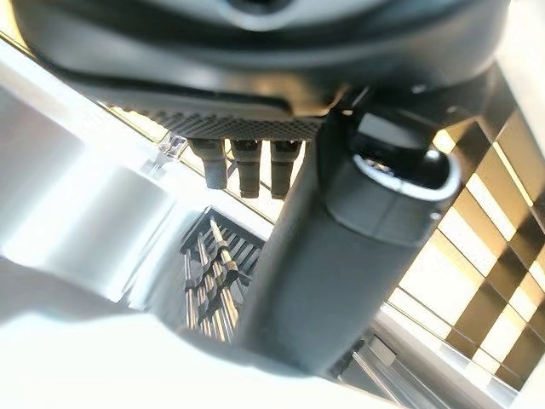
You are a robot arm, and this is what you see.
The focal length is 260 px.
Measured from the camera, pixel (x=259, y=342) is 8 centimeters away.
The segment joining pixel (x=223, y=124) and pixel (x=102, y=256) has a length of 44 centimeters.
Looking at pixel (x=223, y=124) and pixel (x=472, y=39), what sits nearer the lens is pixel (x=472, y=39).
